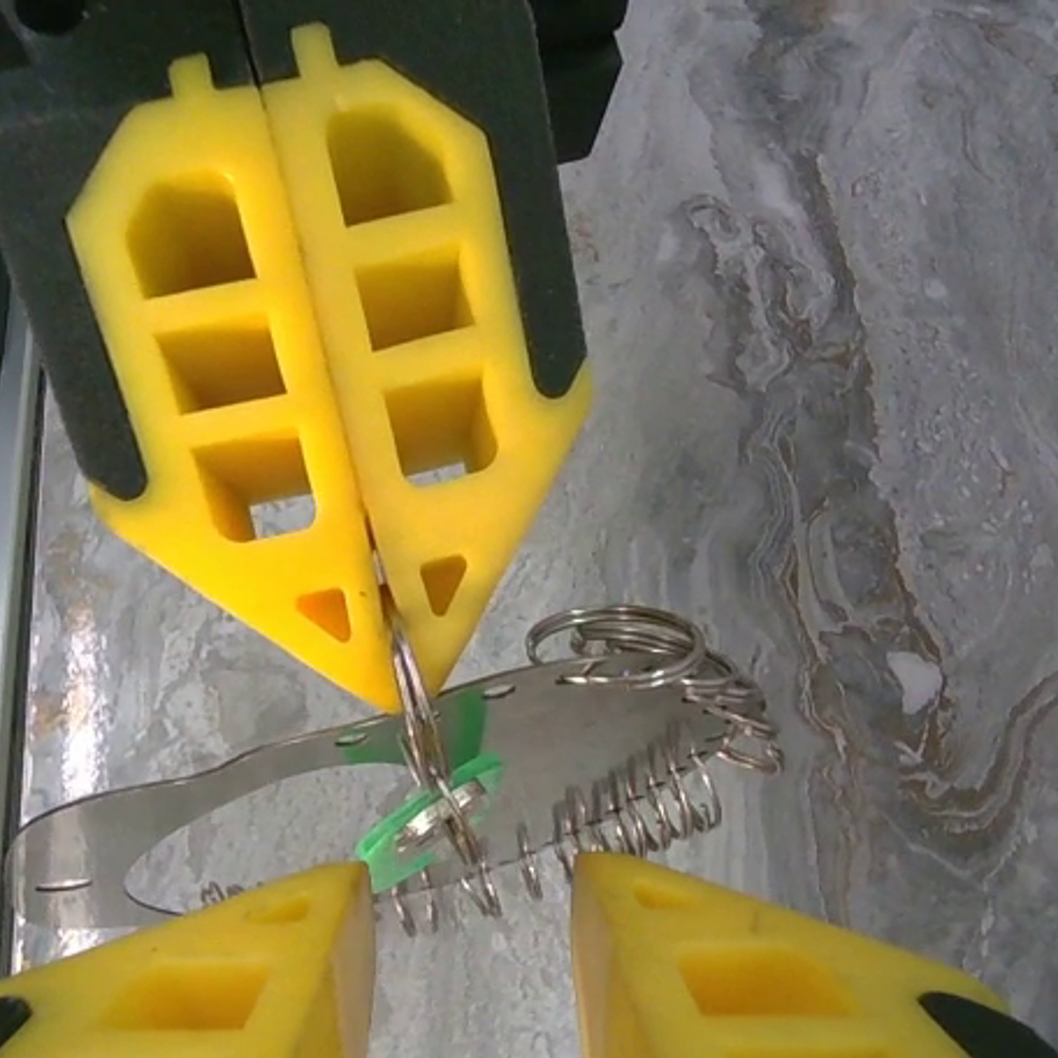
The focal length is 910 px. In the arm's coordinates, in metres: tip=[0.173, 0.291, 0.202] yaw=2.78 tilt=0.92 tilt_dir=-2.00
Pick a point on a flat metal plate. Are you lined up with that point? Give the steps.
Flat metal plate: pixel (184, 829)
Where the gripper would land if lowered straight down: (416, 982)
Error right in the picture ~ -0.070 m
Error up in the picture ~ 0.043 m
Picture right, in the arm's axes = (cos(yaw), sin(yaw)) = (cos(2.78), sin(2.78)) = (-0.935, 0.354)
Picture up, in the arm's axes = (-sin(yaw), cos(yaw)) = (-0.354, -0.935)
Move = error right * picture right + error up * picture up = -0.070 * (-0.935, 0.354) + 0.043 * (-0.354, -0.935) = (0.050, -0.065) m
Goal = tip + move = (0.173, 0.291) + (0.050, -0.065) = (0.223, 0.226) m
Distance to move = sqrt(0.050**2 + (-0.065)**2) = 0.082 m
Lined up (within 0.02 m)? 0.082 >= 0.02, so no
